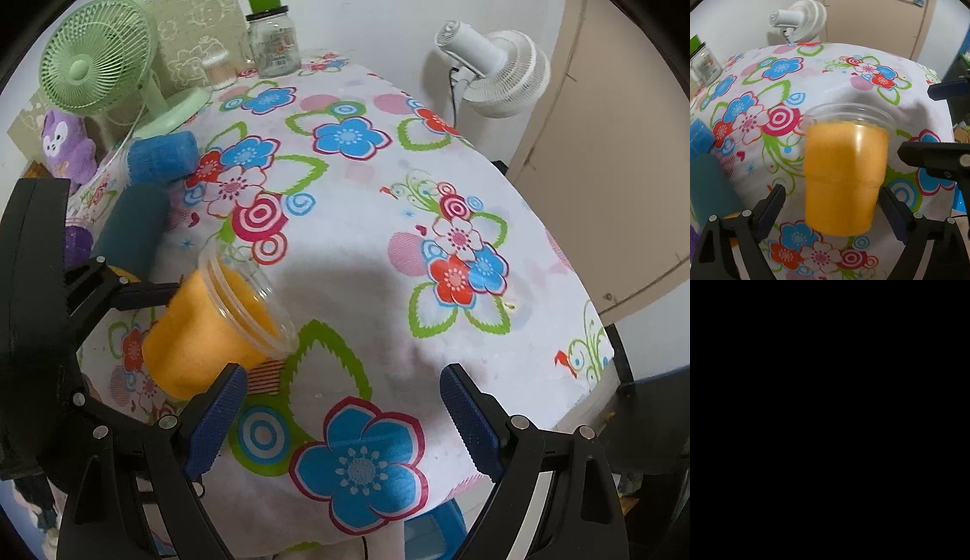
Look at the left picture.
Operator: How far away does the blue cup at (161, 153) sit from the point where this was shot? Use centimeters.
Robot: Roughly 21cm from the viewpoint.
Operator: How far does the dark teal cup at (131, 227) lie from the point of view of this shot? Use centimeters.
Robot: About 17cm.
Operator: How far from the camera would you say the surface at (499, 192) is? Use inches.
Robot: Roughly 8in.
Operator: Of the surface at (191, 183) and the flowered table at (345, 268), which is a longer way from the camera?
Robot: The surface at (191, 183), it's more distant.
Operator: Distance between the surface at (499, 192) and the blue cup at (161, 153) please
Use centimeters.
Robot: It comes to 35cm.
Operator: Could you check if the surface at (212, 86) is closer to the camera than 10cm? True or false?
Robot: False.
